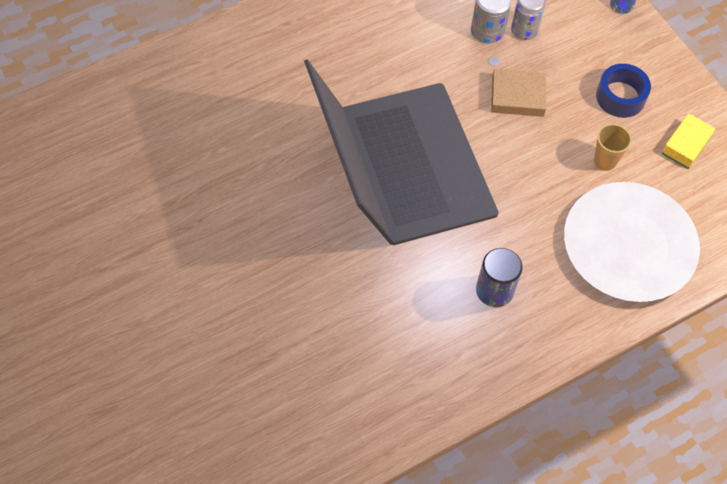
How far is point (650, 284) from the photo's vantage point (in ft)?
7.34

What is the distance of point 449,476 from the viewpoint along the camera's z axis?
289.0 centimetres

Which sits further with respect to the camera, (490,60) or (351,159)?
(490,60)

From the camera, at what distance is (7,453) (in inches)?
80.67

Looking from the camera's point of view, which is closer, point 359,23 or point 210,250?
point 210,250

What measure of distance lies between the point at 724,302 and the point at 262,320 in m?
1.50

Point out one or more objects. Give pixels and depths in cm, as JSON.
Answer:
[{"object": "can", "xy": [490, 20], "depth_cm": 243.4}]

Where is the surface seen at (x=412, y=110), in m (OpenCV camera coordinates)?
(0.101, -0.271, 2.405)

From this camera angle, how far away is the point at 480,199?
7.583 feet

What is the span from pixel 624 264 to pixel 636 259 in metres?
0.03

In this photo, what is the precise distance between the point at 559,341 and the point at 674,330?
1.02 meters

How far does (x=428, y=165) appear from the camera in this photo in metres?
2.34

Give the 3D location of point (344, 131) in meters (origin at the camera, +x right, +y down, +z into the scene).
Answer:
(-0.036, -0.216, 2.280)

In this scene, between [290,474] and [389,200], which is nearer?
[290,474]

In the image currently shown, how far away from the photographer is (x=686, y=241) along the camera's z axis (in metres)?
2.28

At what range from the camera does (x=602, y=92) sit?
94.83 inches

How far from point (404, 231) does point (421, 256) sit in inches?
2.41

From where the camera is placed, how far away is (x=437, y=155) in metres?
2.36
